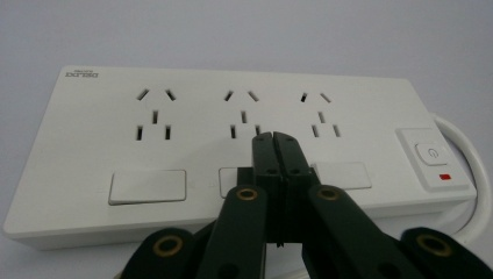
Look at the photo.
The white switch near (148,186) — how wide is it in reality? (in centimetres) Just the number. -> 1.3
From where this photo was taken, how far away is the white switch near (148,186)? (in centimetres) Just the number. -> 10.2
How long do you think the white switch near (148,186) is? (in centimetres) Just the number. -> 2.8
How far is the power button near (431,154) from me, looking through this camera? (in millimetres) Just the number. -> 135
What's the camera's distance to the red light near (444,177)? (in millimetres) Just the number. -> 128
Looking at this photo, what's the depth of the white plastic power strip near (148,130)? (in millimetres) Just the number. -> 117
